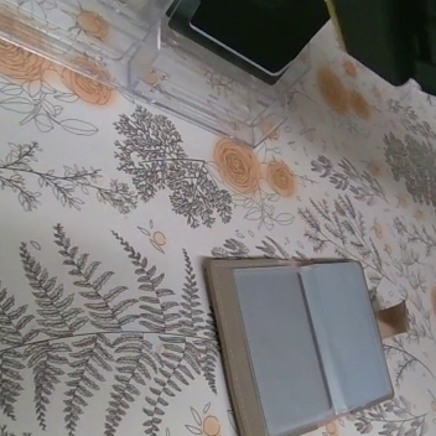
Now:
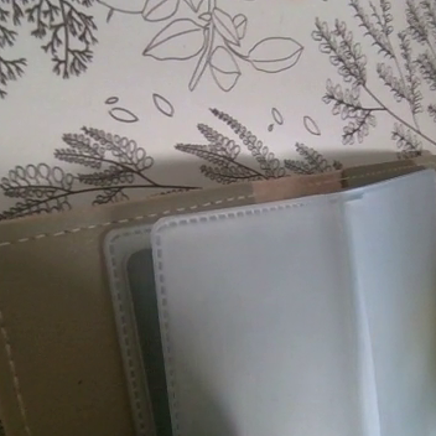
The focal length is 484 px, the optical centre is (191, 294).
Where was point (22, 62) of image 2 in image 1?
[215, 219]
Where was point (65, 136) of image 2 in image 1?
[226, 240]
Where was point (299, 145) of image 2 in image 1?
[296, 251]
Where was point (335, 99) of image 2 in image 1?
[308, 235]
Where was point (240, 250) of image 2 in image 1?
[281, 279]
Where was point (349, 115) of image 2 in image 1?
[315, 242]
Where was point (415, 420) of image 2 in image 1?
[361, 371]
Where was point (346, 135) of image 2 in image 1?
[314, 249]
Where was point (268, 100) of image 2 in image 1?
[284, 234]
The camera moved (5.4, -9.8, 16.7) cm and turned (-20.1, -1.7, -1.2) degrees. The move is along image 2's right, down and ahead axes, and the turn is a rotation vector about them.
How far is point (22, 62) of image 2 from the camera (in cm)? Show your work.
In image 1: (215, 219)
Lens distortion: small
Without the rotation = (215, 219) rotated by (20.1, 1.7, 1.2) degrees = (237, 27)
Shift in x = 237 - 22 = 215 px
Pixels from centre = 237 - 191 = 46 px
Depth = (focal length × move right - pixels from centre × move ahead) / shift = (484 × 5.4 - 46 × 16.7) / 215 = (2613.6 - 768.2) / 215 = 1845.4 / 215 = 8.6 cm
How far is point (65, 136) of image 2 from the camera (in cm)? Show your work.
In image 1: (226, 240)
Lens distortion: small
Without the rotation = (226, 240) rotated by (20.1, 1.7, 1.2) degrees = (248, 54)
Shift in x = 248 - 65 = 183 px
Pixels from centre = 248 - 191 = 57 px
Depth = (focal length × move right - pixels from centre × move ahead) / shift = (484 × 5.4 - 57 × 16.7) / 183 = (2613.6 - 951.9) / 183 = 1661.7 / 183 = 9.1 cm
